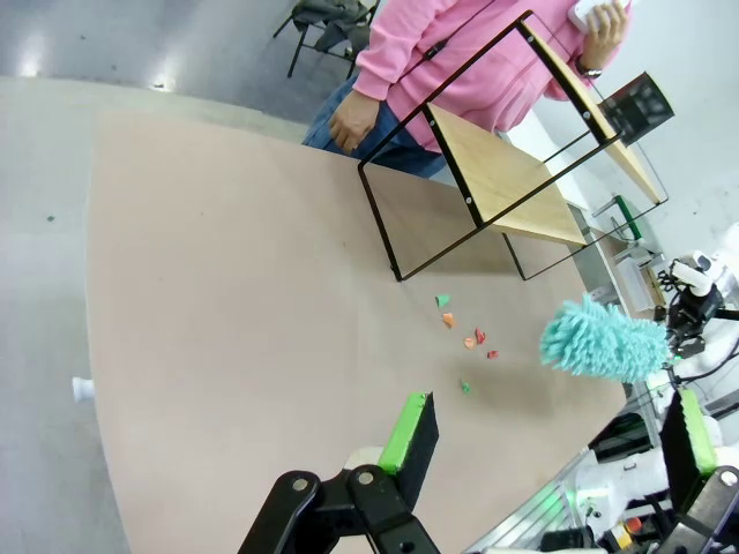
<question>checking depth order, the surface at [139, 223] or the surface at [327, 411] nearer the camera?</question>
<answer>The surface at [139, 223] is the nearer one.</answer>
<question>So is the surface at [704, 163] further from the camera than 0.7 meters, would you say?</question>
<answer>yes</answer>
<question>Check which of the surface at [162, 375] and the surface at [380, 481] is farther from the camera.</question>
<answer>The more distant is the surface at [162, 375].</answer>
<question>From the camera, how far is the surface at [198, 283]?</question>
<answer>Roughly 0.449 meters.</answer>
